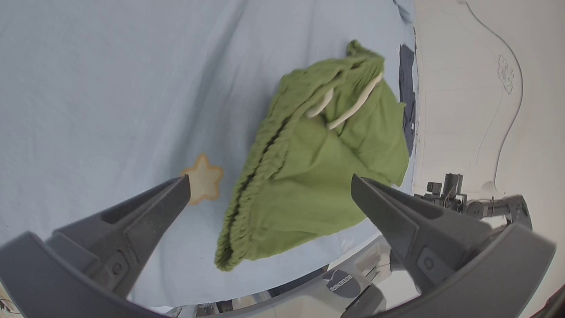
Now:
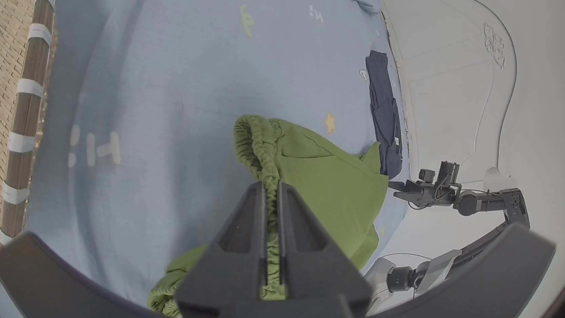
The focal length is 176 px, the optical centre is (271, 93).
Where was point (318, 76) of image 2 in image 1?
[374, 25]
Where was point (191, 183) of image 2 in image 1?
[316, 15]
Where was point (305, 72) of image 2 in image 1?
[368, 16]
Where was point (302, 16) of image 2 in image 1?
out of view
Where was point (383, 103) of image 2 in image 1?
[407, 88]
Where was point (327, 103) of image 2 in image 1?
[377, 45]
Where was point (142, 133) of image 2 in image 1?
out of view
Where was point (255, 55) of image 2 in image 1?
out of view
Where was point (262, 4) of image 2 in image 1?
out of view
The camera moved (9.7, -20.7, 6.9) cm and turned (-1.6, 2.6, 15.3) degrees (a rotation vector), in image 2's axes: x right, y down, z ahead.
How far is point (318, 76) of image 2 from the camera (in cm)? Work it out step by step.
Same point in image 1: (374, 25)
Lens distortion: too large to triangulate
Depth by eye ~ 31.8 cm
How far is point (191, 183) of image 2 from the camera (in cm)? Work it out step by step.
Same point in image 1: (316, 15)
Lens distortion: too large to triangulate
Depth by eye ~ 14.9 cm
